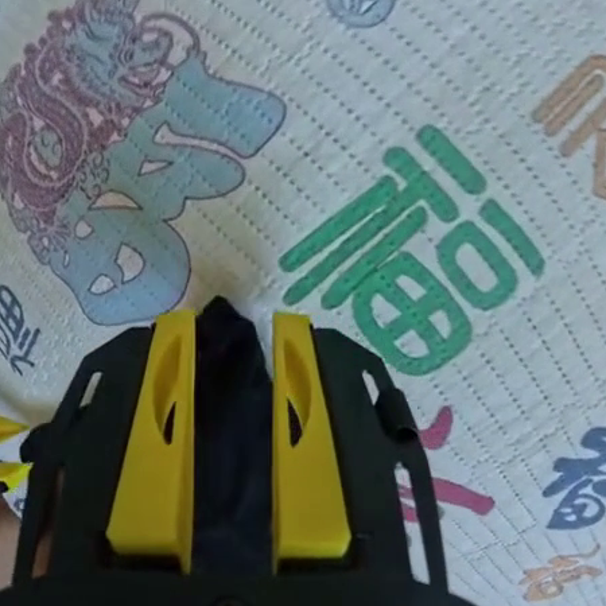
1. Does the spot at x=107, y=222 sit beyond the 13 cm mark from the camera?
yes
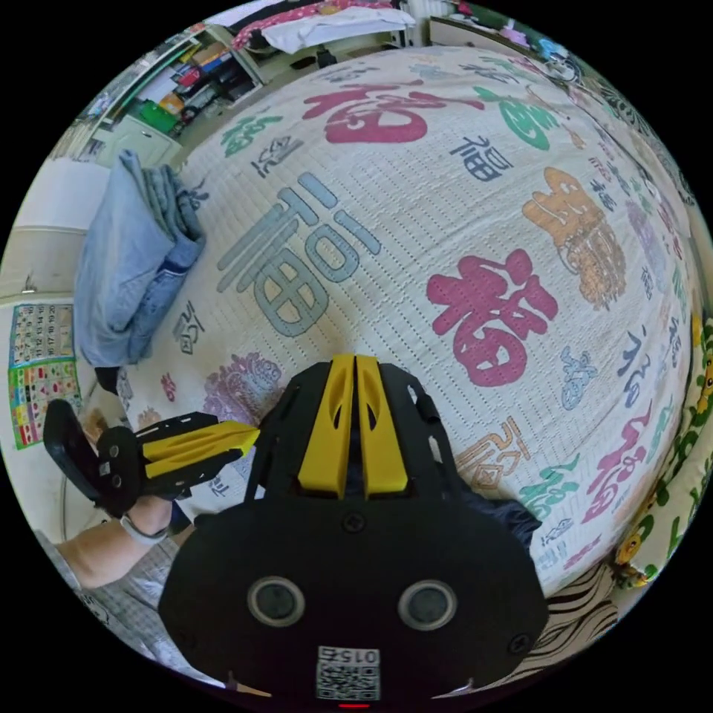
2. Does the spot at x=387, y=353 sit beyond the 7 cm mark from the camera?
yes
